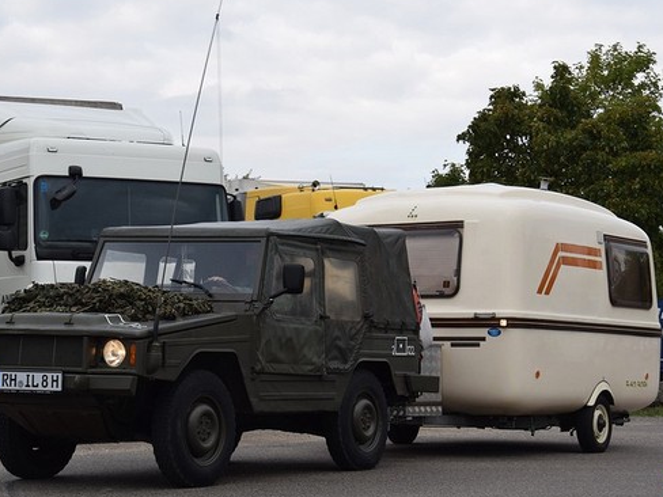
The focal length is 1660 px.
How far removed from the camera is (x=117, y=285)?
12.7 meters

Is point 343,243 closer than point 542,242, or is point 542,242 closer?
point 343,243

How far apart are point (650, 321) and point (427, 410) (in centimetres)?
440

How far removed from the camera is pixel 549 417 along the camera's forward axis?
1780 centimetres

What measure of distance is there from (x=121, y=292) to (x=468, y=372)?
5.24 metres

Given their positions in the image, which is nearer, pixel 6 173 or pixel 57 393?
pixel 57 393

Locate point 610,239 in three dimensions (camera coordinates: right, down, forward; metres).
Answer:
(3.15, -0.10, 18.82)

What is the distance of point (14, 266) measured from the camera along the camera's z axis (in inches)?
678

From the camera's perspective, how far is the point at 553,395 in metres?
17.2

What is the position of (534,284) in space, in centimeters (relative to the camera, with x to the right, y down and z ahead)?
(208, 37, 1709)

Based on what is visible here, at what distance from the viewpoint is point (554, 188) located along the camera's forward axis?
46556 mm

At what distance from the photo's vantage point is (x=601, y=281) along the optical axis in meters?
18.4

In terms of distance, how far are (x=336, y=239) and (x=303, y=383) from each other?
151cm

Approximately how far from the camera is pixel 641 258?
19.5 meters

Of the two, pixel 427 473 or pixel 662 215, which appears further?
pixel 662 215

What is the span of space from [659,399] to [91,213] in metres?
15.2

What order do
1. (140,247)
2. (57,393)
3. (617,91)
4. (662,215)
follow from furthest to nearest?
(617,91)
(662,215)
(140,247)
(57,393)

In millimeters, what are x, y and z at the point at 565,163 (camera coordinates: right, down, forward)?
(6524, -2364, 46373)

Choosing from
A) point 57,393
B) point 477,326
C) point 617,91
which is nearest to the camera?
point 57,393

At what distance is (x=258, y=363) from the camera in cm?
1306

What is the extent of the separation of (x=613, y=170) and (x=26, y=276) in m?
30.2

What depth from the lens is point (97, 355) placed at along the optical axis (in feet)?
39.1

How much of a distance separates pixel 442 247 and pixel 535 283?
3.41 ft
